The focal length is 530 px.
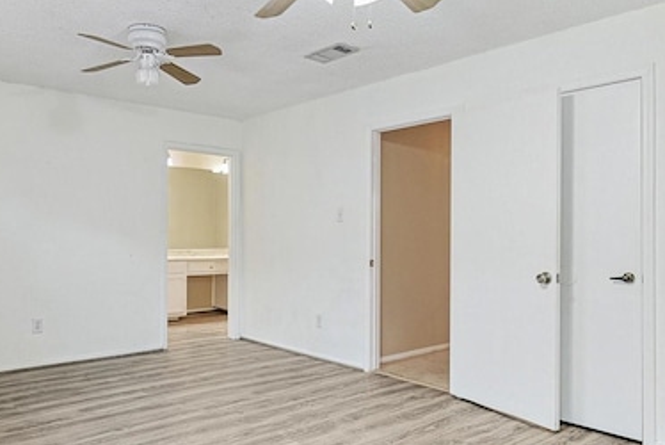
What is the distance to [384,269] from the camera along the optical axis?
4.84 meters

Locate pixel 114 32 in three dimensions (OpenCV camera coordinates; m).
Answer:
(-1.37, -1.18, 3.19)

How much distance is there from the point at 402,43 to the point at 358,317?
7.59 feet

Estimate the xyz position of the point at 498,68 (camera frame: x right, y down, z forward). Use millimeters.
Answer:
(1116, -1054, 3834)

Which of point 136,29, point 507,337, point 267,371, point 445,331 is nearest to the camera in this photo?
point 136,29

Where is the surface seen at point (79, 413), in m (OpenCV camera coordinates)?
(-1.70, 1.28, 3.33)

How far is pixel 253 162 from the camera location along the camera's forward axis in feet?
19.2

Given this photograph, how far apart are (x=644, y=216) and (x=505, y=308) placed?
3.26ft

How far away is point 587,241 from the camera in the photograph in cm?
350

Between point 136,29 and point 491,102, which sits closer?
point 136,29

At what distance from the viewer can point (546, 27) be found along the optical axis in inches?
136

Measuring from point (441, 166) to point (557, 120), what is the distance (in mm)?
2100

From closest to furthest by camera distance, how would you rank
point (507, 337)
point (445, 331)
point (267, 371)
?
point (507, 337), point (267, 371), point (445, 331)

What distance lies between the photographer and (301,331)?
5.25 m

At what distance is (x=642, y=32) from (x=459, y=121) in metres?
1.19

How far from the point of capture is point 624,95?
332cm

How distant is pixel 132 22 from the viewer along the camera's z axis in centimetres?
306

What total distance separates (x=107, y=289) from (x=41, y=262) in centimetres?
66

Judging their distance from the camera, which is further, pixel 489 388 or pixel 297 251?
pixel 297 251

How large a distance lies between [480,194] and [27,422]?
134 inches

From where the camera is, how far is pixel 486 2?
306 centimetres

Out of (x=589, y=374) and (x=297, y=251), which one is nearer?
(x=589, y=374)

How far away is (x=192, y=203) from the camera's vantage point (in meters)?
8.23
